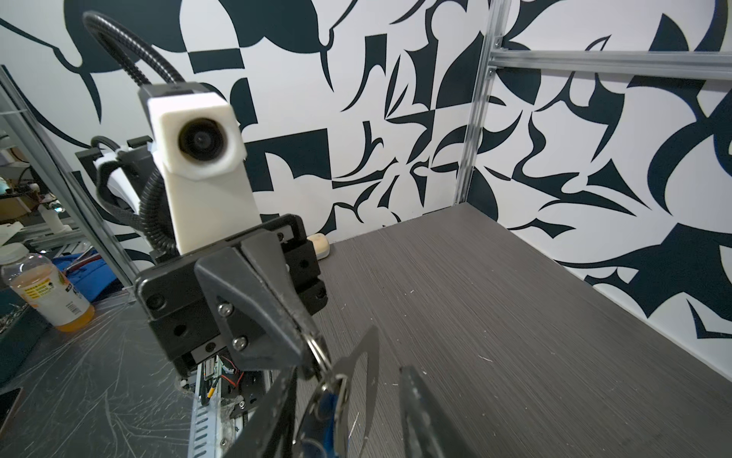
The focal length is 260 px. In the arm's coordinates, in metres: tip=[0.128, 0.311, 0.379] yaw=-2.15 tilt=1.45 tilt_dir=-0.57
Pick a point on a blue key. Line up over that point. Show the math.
Blue key: at (320, 412)
Spot straight below the gripper: (347, 388)
Error right in the picture ≈ -0.009 m
Error up in the picture ≈ -0.008 m
Picture right, in the arm's axes = (cos(yaw), sin(yaw)) = (cos(-2.15), sin(-2.15)) = (-0.547, -0.837)
Picture up, in the arm's axes = (-sin(yaw), cos(yaw)) = (0.837, -0.547)
Move = error right × picture right + error up × picture up = -0.009 × (-0.547, -0.837) + (-0.008) × (0.837, -0.547) = (-0.002, 0.012) m
Target = tip + move = (0.128, 0.311) + (-0.002, 0.012) = (0.126, 0.323) m
Length of the move = √((-0.002)² + 0.012²) = 0.012 m
Already lined up (within 0.02 m)? 0.012 < 0.02, so yes
